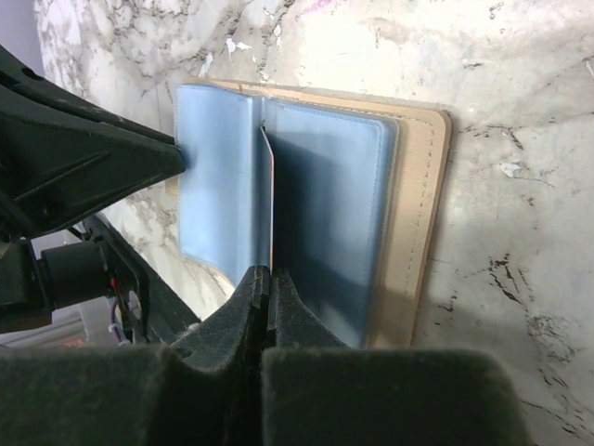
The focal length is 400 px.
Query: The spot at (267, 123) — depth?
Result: about 16.1 centimeters
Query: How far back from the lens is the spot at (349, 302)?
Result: about 14.6 centimeters
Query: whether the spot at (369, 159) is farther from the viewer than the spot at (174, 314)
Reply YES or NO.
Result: NO
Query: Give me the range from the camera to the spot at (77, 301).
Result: about 39.6 centimeters
